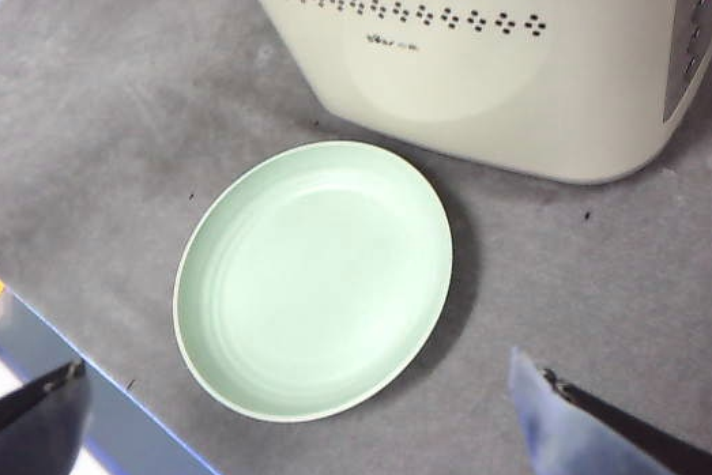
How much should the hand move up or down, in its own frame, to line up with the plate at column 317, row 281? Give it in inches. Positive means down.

4

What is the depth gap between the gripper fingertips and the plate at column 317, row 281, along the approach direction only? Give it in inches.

11

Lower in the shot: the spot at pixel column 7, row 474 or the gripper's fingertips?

the spot at pixel column 7, row 474

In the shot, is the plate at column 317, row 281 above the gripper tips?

yes

